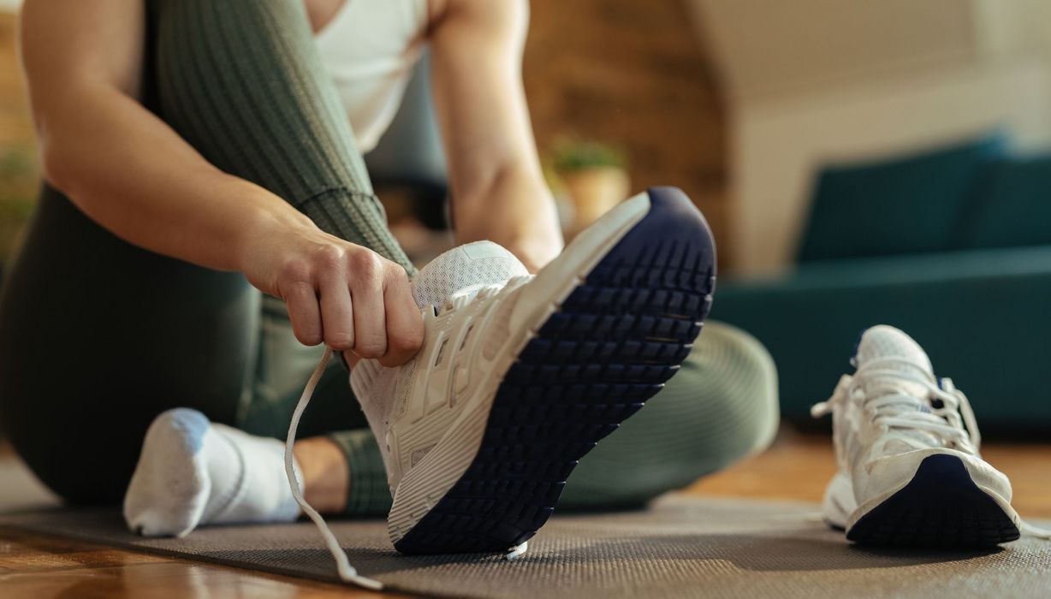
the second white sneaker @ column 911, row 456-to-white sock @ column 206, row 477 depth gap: 0.18 meters
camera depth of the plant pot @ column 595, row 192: 3.45 meters
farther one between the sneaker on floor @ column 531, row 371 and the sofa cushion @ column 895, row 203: the sofa cushion
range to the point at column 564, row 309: 0.92 meters
